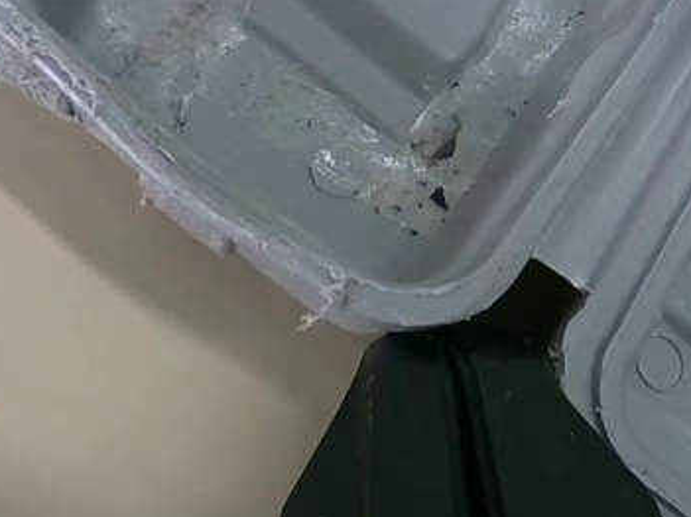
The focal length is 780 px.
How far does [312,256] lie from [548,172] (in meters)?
0.03

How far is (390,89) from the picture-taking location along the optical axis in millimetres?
107

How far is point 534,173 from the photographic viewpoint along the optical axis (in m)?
0.10

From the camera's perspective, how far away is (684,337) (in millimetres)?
100

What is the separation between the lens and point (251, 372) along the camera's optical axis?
9.7cm

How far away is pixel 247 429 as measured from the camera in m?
0.10

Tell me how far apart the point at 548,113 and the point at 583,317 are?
1.21 inches

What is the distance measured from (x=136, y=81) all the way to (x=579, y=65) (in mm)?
59

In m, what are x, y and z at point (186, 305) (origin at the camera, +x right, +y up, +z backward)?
(-0.020, -0.006, -0.099)

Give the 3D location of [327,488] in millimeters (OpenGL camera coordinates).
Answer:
(-2, -20, -68)

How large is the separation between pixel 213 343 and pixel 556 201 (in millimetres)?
46

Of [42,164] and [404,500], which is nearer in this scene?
[404,500]

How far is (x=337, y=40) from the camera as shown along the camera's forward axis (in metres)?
0.11

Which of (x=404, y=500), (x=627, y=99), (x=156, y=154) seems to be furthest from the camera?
(x=627, y=99)

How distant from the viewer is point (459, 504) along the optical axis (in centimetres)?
6.3

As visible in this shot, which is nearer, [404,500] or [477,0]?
[404,500]

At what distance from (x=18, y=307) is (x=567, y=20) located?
86 millimetres

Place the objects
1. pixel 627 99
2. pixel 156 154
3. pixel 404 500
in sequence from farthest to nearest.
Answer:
pixel 627 99 > pixel 156 154 > pixel 404 500

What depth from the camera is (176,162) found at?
8.4 centimetres

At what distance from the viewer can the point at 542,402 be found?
2.91 inches

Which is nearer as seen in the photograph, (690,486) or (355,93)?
(690,486)

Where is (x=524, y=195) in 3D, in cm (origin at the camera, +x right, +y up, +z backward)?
(2.2, 0.8, -9.4)

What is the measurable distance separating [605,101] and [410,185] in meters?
0.03
